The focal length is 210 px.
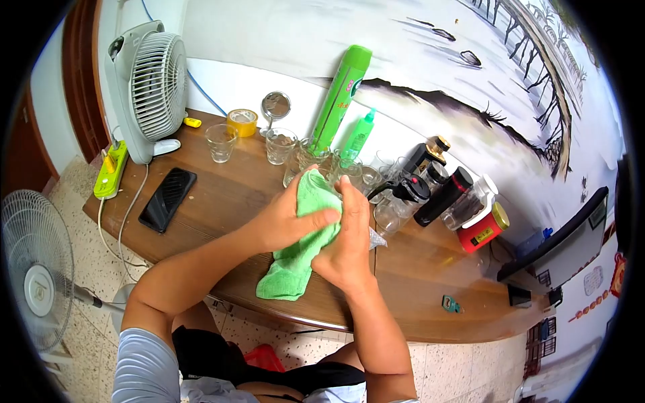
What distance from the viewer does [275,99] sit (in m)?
0.67

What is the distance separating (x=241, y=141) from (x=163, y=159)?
0.24 metres

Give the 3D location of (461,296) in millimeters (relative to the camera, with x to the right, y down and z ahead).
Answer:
(432, 269, 460)

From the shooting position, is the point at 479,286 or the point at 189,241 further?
the point at 479,286

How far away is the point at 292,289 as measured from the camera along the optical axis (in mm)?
347

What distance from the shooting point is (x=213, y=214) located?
1.294 feet

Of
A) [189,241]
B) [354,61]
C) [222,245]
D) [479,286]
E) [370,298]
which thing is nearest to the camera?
[222,245]

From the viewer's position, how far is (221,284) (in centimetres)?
33.2

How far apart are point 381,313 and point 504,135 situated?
25.87 inches

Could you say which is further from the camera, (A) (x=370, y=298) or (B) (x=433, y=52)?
(B) (x=433, y=52)

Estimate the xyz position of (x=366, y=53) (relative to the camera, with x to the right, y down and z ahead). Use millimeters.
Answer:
(110, -336, 356)

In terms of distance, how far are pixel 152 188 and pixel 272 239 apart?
33.9 centimetres

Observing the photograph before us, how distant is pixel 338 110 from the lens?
18.81 inches

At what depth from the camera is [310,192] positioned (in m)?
0.28

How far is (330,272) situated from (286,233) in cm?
8.7

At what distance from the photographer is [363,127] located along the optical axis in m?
0.50

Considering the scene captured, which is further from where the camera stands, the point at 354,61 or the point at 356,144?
the point at 356,144

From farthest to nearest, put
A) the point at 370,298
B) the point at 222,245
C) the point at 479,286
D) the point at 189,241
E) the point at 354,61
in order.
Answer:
the point at 479,286
the point at 354,61
the point at 189,241
the point at 370,298
the point at 222,245

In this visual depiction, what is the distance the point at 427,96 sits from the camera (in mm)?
439

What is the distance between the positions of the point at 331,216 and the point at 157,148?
462 millimetres

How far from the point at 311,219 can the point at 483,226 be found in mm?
610

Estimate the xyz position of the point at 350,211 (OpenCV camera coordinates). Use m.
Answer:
(0.043, 0.007, 0.267)

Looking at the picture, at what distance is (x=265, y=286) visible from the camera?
0.34 metres
